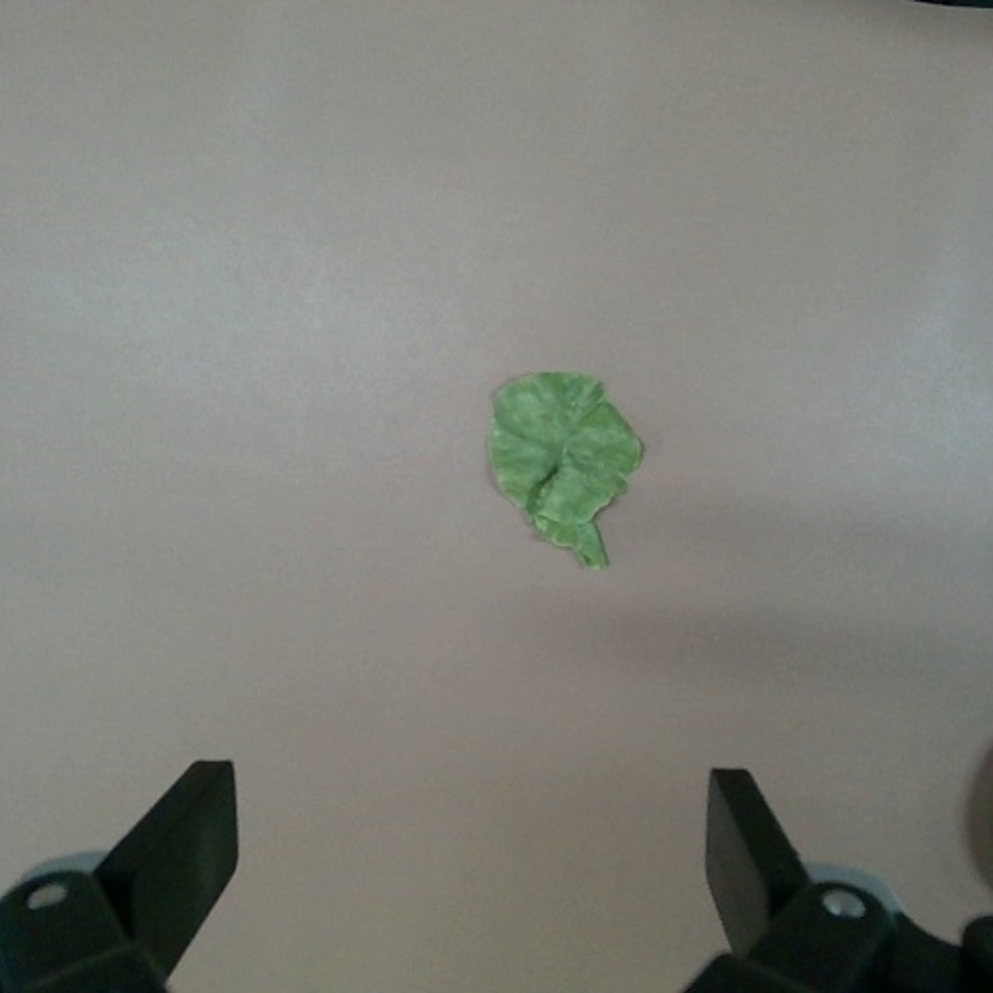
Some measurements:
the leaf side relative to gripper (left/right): Right.
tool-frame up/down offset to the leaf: 2.4 in up.
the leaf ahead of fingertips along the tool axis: 17.2 in.
